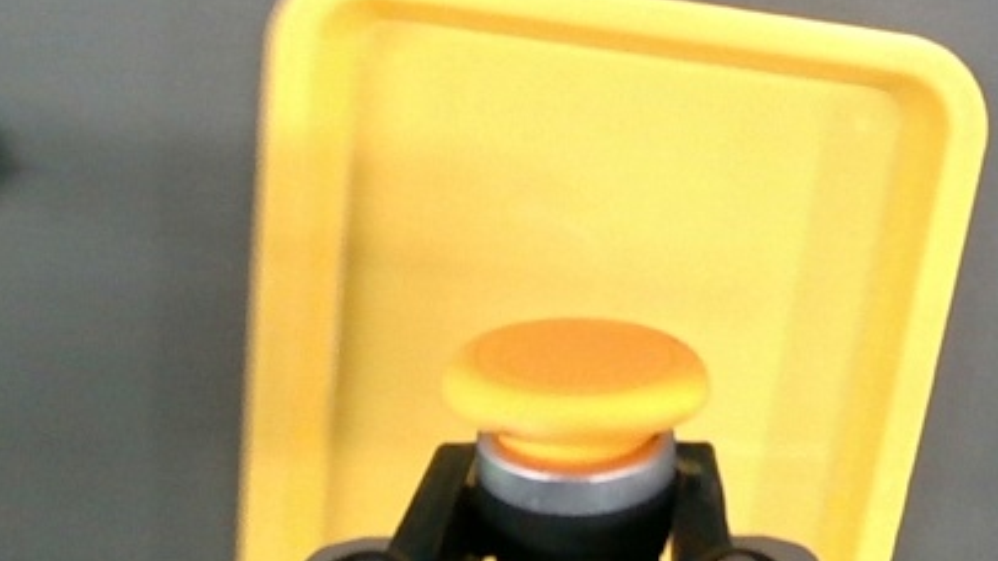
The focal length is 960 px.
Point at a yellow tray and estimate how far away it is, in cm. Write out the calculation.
Position in the image: (497, 148)
Edge pixels: (255, 276), (944, 318)
Size in the image = sqrt((944 - 255)^2 + (318 - 276)^2) = 690 px
True size: about 26.6 cm
Distance from the camera = focal length * true size / size in the image = 960 * 26.6 / 690 = 37.0 cm
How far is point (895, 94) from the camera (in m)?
0.372
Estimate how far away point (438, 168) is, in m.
0.382
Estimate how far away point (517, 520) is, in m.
0.130
